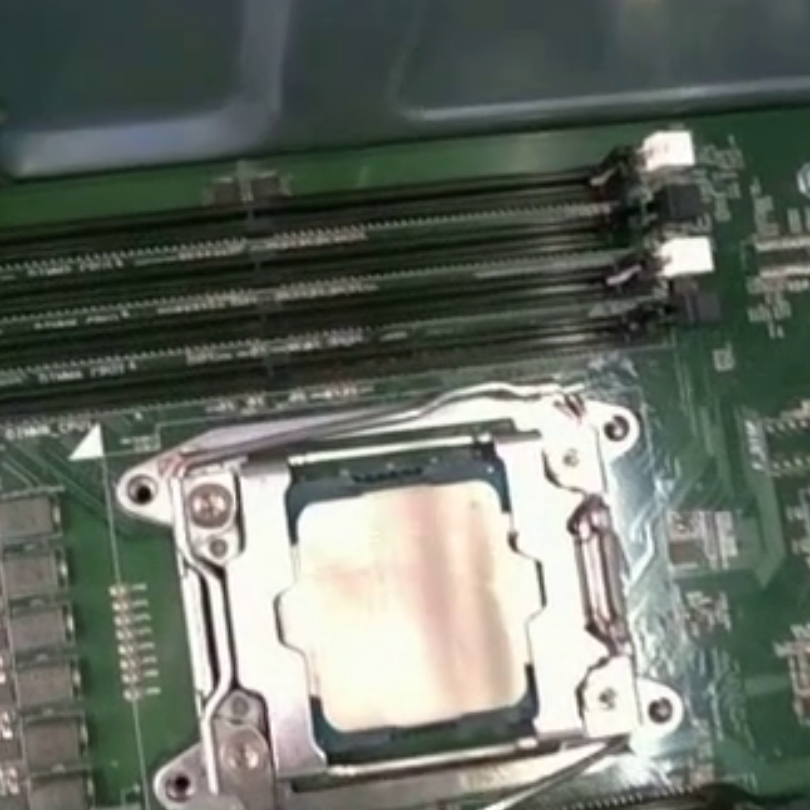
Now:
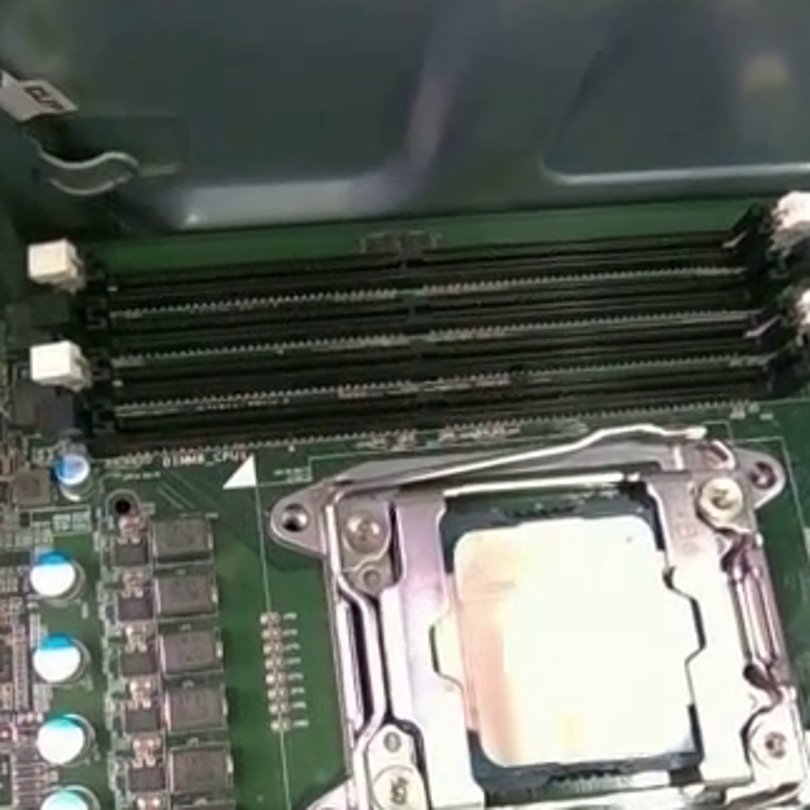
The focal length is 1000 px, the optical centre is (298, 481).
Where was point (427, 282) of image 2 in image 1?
[276, 233]
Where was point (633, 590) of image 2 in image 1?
[477, 554]
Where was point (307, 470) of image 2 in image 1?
[155, 437]
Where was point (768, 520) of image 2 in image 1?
[620, 473]
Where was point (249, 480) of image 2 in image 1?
[96, 450]
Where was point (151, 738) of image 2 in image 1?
[7, 711]
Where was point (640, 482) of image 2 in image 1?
[490, 443]
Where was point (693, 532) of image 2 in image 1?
[540, 493]
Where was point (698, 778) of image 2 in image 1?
[532, 732]
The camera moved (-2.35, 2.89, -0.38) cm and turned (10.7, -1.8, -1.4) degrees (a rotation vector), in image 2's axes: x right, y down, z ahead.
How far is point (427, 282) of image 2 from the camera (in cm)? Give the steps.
Match in image 1: (276, 233)
Lens distortion: small
With the camera's turn undone = (276, 233) rotated by (-10.7, 1.8, 1.4) degrees = (311, 425)
Parallax in y = 425 - 282 = 143 px
Pixels from centre = 425 - 481 = -56 px
Depth = (focal length * move down - pixels from centre * move ahead) / parallax = (1000 * 2.89 - (-56) * (-0.38)) / 143 = (2890 - 21.28) / 143 = 2868.72 / 143 = 20.1 cm
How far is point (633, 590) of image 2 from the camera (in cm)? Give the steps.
Match in image 1: (477, 554)
Lens distortion: small
With the camera's turn undone = (477, 554) rotated by (-10.7, 1.8, 1.4) degrees = (512, 753)
Parallax in y = 753 - 590 = 163 px
Pixels from centre = 753 - 481 = 272 px
Depth = (focal length * move down - pixels from centre * move ahead) / parallax = (1000 * 2.89 - 272 * (-0.38)) / 163 = (2890 - (-103.36)) / 163 = 2993.36 / 163 = 18.4 cm
